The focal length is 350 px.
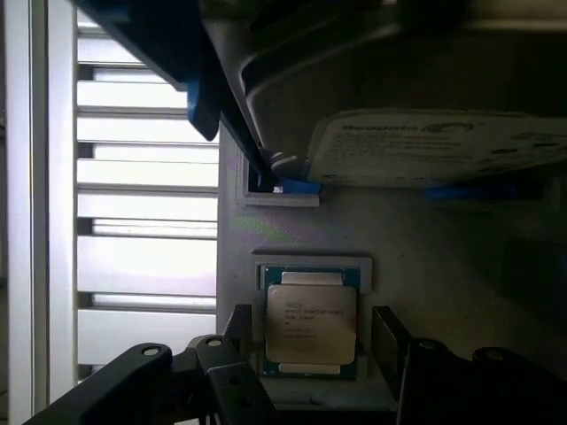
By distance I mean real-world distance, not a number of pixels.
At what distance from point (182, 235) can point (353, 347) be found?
10.1cm

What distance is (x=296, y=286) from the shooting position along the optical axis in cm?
16.3

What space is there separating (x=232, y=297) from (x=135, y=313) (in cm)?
5.5

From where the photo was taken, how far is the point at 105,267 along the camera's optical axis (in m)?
0.18

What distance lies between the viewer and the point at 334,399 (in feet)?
0.59

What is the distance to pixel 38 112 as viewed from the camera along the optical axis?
18.1 cm

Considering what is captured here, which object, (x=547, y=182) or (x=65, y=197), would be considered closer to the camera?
(x=547, y=182)

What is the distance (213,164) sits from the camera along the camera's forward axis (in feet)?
0.59

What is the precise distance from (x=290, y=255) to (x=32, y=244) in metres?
0.14

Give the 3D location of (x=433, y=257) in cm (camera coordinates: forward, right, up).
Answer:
(17.3, 7.5, -2.0)

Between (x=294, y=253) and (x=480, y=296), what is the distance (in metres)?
0.10

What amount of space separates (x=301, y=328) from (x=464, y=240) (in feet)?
0.30

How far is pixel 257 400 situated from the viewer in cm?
7.4

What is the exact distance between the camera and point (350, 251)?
17.3cm

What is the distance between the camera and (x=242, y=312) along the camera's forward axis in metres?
0.14

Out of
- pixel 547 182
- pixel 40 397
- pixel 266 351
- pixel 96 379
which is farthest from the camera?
pixel 40 397

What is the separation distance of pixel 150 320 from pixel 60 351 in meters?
0.05

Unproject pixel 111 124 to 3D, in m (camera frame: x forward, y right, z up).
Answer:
(0.180, -0.089, 0.048)

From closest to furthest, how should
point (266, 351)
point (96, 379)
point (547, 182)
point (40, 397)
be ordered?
point (96, 379) → point (547, 182) → point (266, 351) → point (40, 397)

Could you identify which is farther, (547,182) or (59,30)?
(59,30)

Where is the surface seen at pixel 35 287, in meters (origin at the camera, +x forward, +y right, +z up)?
(0.185, -0.132, -0.038)

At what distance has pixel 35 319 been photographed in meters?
0.18
